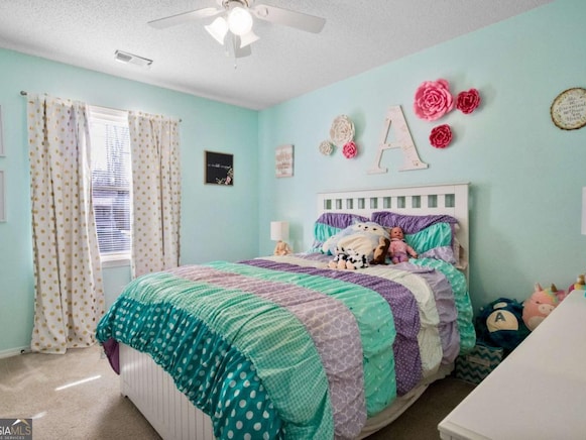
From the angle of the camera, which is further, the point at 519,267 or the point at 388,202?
the point at 388,202

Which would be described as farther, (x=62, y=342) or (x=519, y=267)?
(x=62, y=342)

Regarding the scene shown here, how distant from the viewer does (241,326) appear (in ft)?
4.11

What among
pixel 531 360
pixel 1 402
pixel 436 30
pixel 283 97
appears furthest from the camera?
pixel 283 97

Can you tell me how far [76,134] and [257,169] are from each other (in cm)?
211

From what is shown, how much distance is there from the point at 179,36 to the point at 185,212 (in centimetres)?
184

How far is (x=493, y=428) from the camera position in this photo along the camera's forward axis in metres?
0.63

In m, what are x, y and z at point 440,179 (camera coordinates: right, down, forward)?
(1.24, -0.34, 2.75)

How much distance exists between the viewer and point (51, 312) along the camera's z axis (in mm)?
2811

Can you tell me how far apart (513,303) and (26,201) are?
3.92 metres

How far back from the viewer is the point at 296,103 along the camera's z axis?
13.0 feet

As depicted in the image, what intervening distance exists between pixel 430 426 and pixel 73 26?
138 inches

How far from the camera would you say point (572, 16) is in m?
2.11

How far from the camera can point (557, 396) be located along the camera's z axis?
74cm

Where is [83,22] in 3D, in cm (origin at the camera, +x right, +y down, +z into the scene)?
(-150, -141, 232)

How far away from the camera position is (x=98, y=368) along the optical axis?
2493 mm

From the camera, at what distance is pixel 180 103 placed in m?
3.69

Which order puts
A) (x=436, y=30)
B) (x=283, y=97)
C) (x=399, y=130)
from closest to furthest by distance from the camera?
(x=436, y=30)
(x=399, y=130)
(x=283, y=97)

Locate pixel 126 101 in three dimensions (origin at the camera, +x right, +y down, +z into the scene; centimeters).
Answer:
(-170, -121, 331)

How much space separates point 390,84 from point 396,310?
2.23 metres

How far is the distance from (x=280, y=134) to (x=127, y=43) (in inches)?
77.1

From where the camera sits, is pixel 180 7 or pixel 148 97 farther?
pixel 148 97

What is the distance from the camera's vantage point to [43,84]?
2.85 m
